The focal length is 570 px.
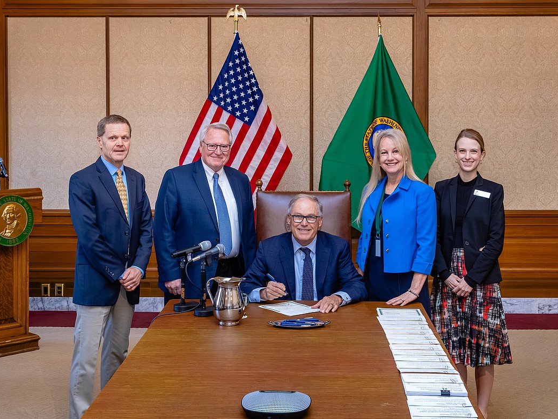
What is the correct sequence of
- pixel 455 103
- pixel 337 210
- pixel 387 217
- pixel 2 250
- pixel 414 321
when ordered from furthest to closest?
pixel 455 103
pixel 2 250
pixel 337 210
pixel 387 217
pixel 414 321

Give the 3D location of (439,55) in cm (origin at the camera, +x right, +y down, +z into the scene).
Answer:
(152, -146, 540)

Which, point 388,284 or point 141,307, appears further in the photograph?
point 141,307

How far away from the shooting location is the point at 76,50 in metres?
5.47

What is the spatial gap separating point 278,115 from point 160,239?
2.73 m

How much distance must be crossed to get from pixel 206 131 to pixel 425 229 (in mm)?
1231

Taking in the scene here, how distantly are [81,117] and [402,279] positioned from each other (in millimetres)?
3861

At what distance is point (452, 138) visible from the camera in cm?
543

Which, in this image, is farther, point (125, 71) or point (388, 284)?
point (125, 71)

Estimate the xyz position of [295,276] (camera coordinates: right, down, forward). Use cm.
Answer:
(8, 32, 277)

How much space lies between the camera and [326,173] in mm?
4854

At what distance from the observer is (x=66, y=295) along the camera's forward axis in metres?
5.49

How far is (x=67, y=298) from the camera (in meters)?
5.49

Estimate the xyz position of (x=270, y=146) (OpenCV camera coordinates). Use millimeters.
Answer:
(-77, -547, 4997)

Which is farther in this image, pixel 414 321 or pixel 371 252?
pixel 371 252

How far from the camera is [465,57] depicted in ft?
17.7

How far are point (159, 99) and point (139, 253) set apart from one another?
2.89 meters

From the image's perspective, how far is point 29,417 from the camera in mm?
3051

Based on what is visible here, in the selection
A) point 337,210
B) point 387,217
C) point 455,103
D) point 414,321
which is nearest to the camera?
point 414,321

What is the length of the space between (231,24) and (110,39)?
1.17 m

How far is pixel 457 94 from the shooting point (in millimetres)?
5418

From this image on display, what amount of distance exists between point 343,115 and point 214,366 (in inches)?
159

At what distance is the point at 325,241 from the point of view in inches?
110
